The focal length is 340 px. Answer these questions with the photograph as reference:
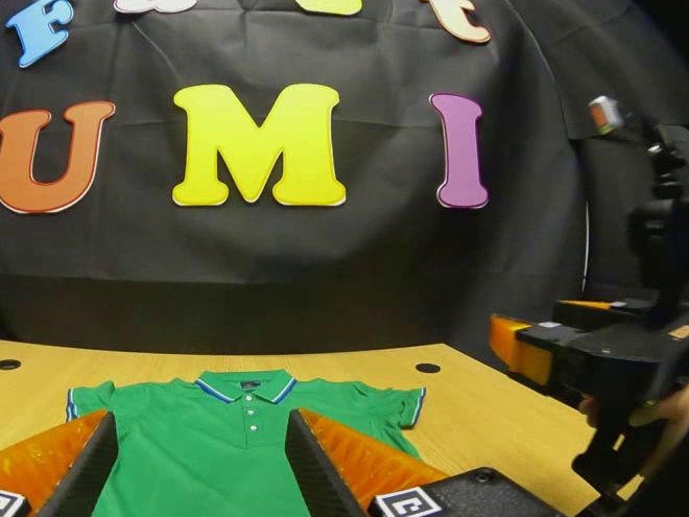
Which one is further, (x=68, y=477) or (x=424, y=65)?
(x=424, y=65)

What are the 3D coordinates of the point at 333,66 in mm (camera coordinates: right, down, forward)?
(20, -471, 630)

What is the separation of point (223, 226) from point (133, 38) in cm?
58.8

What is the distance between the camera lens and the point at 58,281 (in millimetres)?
482

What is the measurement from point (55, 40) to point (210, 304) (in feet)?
2.82

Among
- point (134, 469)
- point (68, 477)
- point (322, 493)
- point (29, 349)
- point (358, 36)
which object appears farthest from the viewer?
point (358, 36)

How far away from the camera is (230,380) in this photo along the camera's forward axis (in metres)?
0.49

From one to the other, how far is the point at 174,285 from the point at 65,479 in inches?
22.48

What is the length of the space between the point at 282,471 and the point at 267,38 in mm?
885

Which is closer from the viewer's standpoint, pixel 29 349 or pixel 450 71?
pixel 29 349

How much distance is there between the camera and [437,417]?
17.50 inches

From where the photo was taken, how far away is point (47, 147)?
0.46 m

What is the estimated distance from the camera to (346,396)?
49.5cm

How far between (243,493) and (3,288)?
67.3 centimetres

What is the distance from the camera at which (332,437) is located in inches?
4.78

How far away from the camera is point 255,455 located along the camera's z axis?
12.70 inches

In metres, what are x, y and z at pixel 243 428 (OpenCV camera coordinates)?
(-0.114, 0.255, 0.374)

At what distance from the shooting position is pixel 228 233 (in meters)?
0.60

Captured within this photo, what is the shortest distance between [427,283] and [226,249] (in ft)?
1.48

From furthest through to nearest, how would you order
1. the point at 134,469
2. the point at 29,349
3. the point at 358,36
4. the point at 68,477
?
the point at 358,36 → the point at 29,349 → the point at 134,469 → the point at 68,477

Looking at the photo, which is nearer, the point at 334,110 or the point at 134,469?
the point at 134,469

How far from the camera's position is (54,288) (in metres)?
0.48

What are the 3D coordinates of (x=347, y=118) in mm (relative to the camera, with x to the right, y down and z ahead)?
(27, -322, 644)
